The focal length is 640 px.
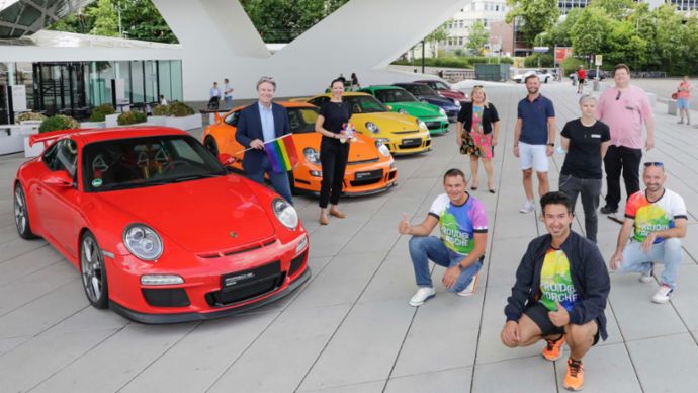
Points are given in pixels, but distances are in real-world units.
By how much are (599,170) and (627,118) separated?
1278 mm

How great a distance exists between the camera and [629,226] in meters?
5.11

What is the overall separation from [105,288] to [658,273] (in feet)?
15.7

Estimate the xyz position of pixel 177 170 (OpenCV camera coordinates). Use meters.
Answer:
(-1.65, -0.25, 6.16)

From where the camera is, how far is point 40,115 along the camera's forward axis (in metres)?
17.2

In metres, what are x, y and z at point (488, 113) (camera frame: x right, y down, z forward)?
(2.05, -1.21, 9.41)

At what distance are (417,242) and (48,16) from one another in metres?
24.9

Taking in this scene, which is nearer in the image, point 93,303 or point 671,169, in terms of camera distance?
point 93,303

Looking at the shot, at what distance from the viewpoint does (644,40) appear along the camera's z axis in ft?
259

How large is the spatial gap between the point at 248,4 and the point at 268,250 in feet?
168

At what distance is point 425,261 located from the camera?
5.18 metres

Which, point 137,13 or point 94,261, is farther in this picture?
point 137,13

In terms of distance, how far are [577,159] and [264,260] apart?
11.3ft

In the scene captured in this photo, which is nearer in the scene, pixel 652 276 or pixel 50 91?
pixel 652 276

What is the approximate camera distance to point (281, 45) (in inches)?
2110

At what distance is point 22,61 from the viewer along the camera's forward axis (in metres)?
21.8

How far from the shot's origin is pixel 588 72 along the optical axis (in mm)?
69312

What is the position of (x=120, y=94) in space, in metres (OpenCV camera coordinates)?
(-9.16, -4.08, 25.66)

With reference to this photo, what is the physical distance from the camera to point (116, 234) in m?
4.89

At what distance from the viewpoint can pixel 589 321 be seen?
362cm

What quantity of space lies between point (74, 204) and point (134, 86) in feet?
82.2

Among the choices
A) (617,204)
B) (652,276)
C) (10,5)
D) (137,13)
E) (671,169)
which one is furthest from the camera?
(137,13)

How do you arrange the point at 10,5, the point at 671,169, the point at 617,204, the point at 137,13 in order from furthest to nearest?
the point at 137,13 → the point at 10,5 → the point at 671,169 → the point at 617,204
